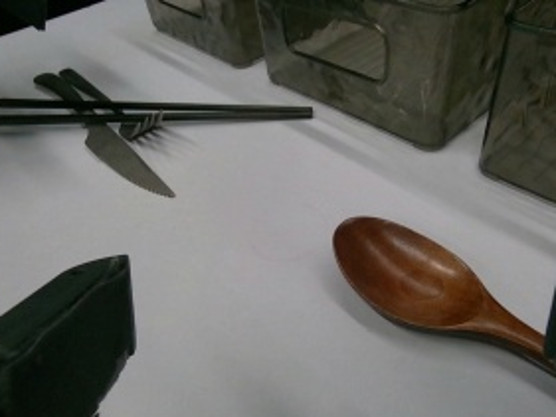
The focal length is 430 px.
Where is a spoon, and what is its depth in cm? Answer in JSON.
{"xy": [414, 271], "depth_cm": 17.0}
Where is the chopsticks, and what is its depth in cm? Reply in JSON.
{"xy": [181, 105], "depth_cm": 30.6}
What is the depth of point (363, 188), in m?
0.23
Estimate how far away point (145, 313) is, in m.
0.19
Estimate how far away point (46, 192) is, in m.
0.26
